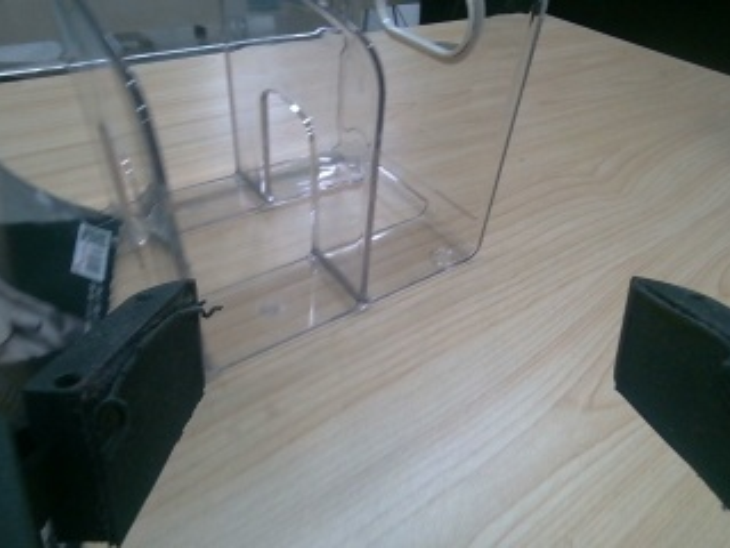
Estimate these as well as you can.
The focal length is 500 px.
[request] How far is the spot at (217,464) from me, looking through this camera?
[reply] around 7.1 inches
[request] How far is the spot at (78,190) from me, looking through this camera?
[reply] around 12.0 inches
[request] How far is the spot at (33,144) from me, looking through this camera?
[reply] around 13.4 inches
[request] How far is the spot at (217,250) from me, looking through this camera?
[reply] around 10.6 inches
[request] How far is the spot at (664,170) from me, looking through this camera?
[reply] around 15.0 inches
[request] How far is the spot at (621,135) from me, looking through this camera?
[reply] around 16.6 inches
